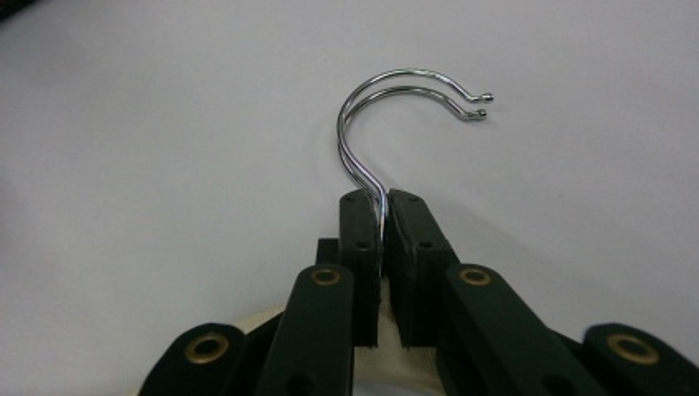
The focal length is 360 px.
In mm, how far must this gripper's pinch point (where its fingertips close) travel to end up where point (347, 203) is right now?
23

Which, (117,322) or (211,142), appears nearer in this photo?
(117,322)

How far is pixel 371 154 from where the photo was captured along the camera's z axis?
0.127 metres

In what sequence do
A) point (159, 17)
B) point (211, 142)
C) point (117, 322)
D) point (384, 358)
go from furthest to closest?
point (159, 17)
point (211, 142)
point (117, 322)
point (384, 358)

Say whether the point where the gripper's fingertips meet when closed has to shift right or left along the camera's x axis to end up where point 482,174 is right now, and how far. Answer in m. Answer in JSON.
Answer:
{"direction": "right", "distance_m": 0.035}

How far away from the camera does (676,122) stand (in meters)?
0.116

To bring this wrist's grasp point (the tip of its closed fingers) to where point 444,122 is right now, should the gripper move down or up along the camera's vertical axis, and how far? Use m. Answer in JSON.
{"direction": "up", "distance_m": 0.033}

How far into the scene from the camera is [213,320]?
0.109 metres

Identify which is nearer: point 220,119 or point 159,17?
point 220,119

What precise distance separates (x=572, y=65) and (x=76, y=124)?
0.203m

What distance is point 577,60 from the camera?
133 millimetres

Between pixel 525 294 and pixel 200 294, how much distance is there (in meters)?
0.097

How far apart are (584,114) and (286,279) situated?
0.114m

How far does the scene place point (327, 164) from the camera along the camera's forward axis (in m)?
0.128

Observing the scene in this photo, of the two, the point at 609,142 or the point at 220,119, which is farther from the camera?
the point at 220,119

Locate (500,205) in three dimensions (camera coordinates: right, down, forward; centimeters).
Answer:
(4.8, 0.2, 11.2)

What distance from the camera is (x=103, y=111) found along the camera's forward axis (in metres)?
0.156

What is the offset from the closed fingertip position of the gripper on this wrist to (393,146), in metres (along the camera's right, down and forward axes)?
(0.007, -0.025, 0.015)

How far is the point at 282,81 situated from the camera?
0.149 metres

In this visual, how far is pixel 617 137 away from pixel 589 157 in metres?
0.013

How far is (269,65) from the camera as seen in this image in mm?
154

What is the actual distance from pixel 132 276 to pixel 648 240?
15.9cm

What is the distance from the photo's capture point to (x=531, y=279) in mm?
101

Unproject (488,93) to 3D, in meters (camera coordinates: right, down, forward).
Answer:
(0.051, -0.038, 0.131)

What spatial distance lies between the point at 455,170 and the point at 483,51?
2.19 inches

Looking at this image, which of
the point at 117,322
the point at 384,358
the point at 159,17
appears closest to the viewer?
the point at 384,358

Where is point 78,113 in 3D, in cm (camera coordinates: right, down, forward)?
(-12.0, -3.7, 15.7)
